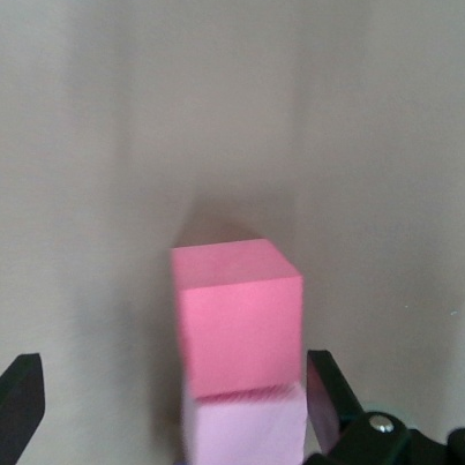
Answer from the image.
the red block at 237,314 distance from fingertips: 0.054 m.
